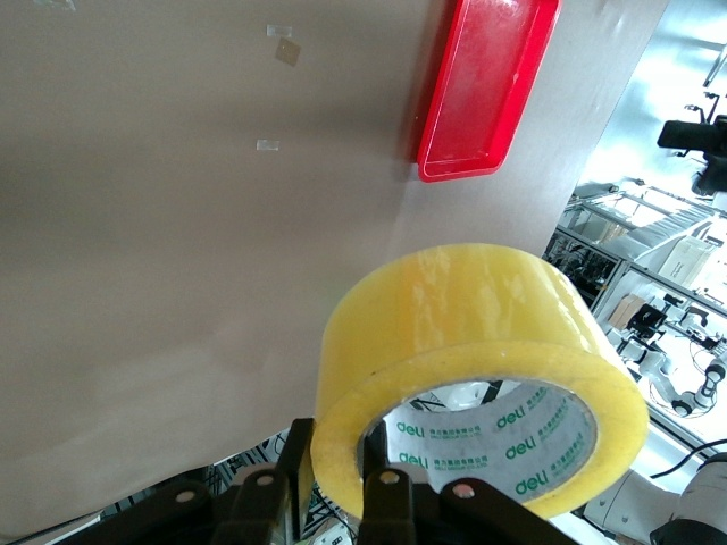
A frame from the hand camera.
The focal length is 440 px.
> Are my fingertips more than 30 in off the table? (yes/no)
No
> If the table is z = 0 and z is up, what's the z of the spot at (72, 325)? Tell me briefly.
The spot at (72, 325) is 0.0 in above the table.
